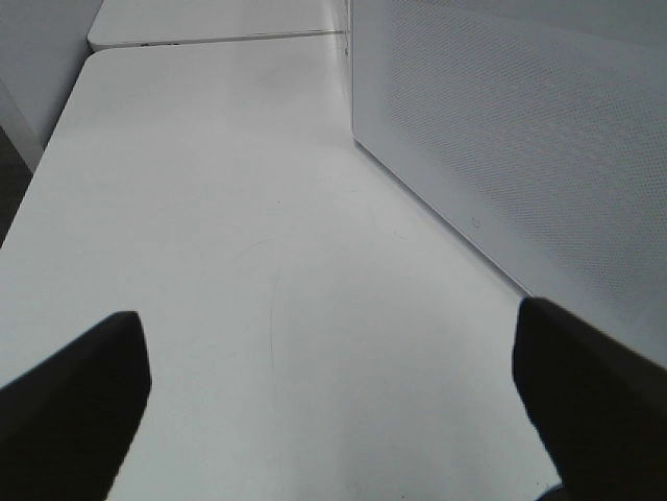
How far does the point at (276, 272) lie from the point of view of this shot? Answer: 44.7 cm
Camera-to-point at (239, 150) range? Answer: 55.7 cm
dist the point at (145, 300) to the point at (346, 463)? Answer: 21.4 cm
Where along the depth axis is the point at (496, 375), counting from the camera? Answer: 37.7 cm
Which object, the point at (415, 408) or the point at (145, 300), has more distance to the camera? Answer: The point at (145, 300)
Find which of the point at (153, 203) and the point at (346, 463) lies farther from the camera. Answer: The point at (153, 203)
